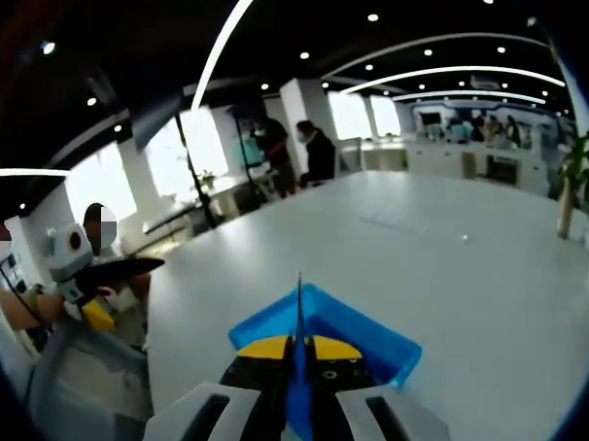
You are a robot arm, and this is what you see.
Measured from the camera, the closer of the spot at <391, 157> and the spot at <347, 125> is the spot at <391, 157>.
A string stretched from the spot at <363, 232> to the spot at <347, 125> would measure 16 ft.
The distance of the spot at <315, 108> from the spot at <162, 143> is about 10 ft.
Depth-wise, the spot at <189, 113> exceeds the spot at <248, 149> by 5 ft.
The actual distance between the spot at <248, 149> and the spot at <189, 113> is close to 9 ft.
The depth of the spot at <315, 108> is 11 ft.
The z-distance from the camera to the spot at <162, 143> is 11 ft.
